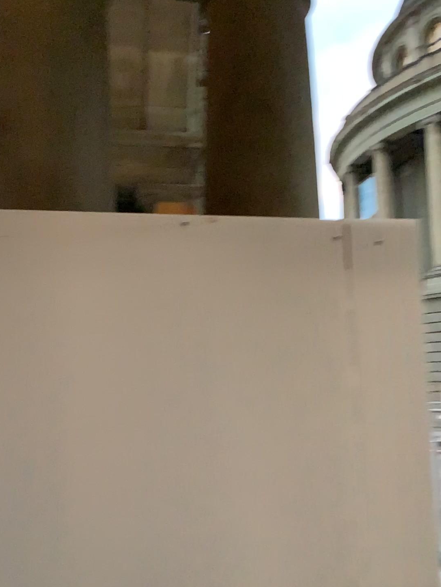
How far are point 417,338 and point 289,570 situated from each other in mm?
688

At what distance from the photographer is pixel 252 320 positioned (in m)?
1.70

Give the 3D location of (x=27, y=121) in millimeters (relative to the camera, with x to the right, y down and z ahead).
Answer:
(-544, -482, 1809)

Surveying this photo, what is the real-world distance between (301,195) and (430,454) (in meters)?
0.81

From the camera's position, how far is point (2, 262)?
1.60 meters

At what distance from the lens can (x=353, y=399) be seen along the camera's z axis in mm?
1713

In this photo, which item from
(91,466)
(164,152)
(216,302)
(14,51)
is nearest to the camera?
(91,466)

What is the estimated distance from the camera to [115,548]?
5.12 ft

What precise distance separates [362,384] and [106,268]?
0.74 metres

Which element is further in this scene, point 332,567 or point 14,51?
point 14,51

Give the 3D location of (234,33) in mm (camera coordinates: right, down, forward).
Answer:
(44, -810, 1998)

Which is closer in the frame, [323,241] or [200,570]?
[200,570]

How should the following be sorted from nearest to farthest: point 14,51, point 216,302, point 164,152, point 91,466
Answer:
point 91,466, point 216,302, point 14,51, point 164,152

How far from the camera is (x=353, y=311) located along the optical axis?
1.74 m

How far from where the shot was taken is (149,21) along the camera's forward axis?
481 cm

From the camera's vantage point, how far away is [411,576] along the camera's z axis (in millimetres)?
1684

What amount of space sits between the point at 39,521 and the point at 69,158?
3.14 ft

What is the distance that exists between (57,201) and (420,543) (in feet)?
4.33

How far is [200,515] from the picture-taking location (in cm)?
161

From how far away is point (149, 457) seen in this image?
160 cm

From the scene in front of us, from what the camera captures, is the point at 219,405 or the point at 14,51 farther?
the point at 14,51

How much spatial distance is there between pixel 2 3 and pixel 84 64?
0.29m

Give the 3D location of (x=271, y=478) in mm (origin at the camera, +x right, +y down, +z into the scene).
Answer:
(128, 468, 1649)
